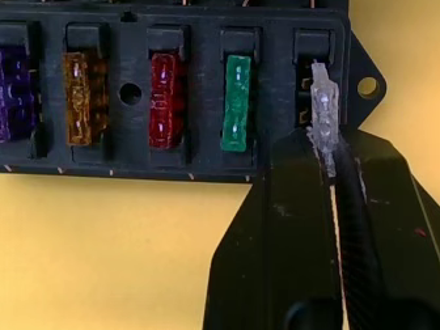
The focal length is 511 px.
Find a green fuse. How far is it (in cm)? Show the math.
Location: (236, 105)
Edge pixels: (233, 150), (239, 55)
Apparent size = sqrt((239 - 233)**2 + (150 - 55)**2) = 95 px
Actual size ~ 2.1 cm
Depth = focal length * actual size / apparent size = 511 * 2.1 / 95 = 11.3 cm
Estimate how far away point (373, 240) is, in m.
0.066
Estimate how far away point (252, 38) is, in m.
0.111
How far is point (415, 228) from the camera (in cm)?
6.8
